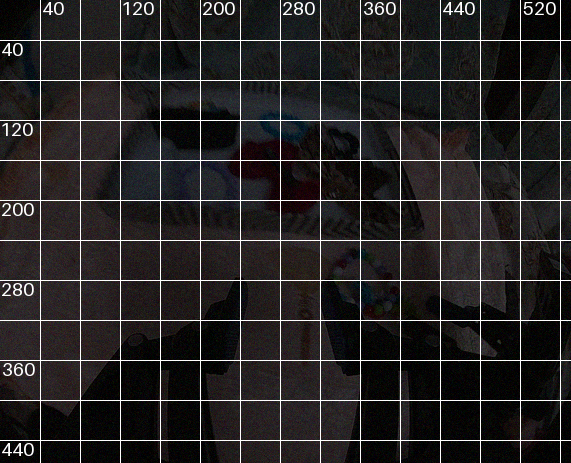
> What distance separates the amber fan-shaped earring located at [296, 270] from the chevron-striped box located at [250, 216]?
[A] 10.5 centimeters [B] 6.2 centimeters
[B] 6.2 centimeters
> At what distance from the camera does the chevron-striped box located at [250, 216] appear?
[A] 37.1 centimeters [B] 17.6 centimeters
[B] 17.6 centimeters
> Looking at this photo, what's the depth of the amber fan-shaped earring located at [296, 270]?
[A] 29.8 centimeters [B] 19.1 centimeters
[B] 19.1 centimeters
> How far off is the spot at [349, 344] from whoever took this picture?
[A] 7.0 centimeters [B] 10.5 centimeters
[A] 7.0 centimeters
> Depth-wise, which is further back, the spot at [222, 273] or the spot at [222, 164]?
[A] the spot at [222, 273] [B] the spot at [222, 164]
[B] the spot at [222, 164]
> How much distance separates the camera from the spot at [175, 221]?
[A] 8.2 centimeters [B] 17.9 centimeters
[B] 17.9 centimeters
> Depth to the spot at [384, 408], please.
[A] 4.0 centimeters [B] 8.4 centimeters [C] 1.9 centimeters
[A] 4.0 centimeters
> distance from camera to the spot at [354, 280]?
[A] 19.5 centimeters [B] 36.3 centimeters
[A] 19.5 centimeters
